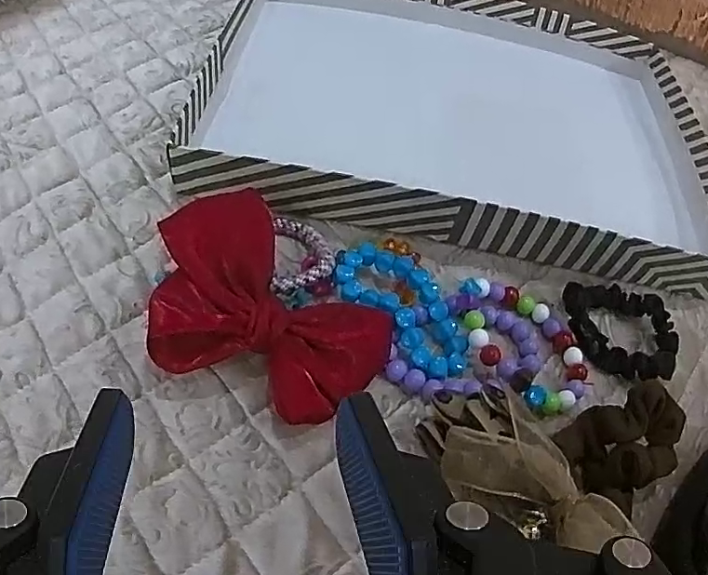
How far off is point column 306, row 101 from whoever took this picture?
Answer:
Point column 306, row 101 has a depth from the camera of 13.5 in.
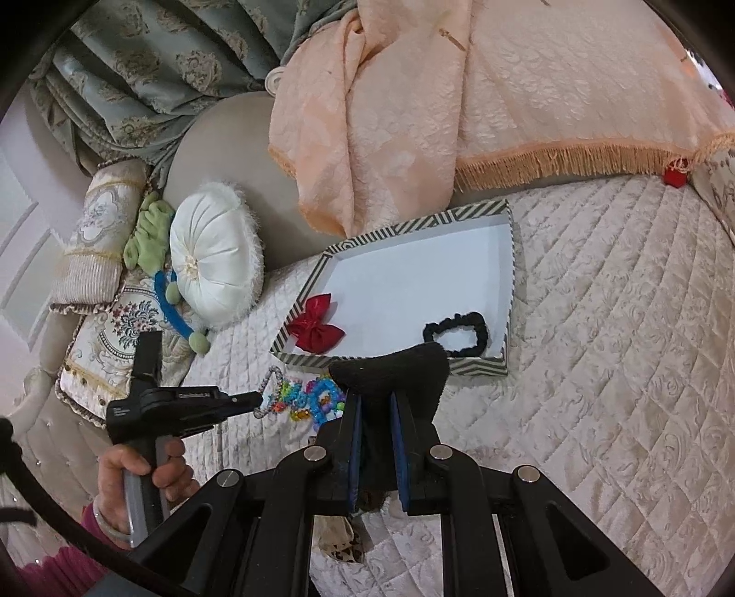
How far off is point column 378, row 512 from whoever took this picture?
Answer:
Point column 378, row 512 has a depth from the camera of 8.2 in.
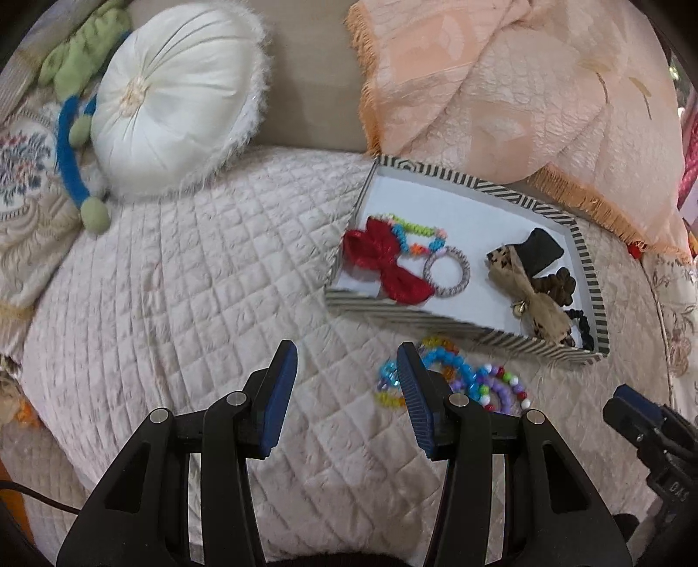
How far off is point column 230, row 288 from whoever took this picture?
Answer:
Point column 230, row 288 has a depth from the camera of 10.5 in.
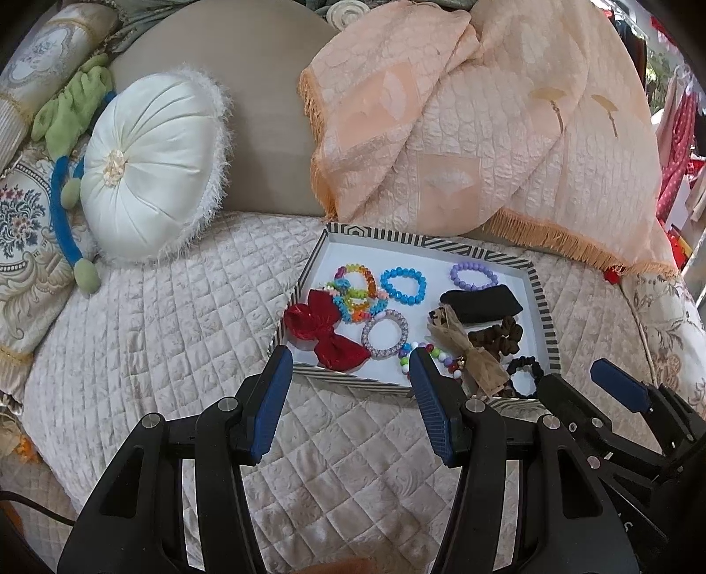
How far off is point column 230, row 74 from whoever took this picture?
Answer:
Point column 230, row 74 has a depth from the camera of 13.4 in.
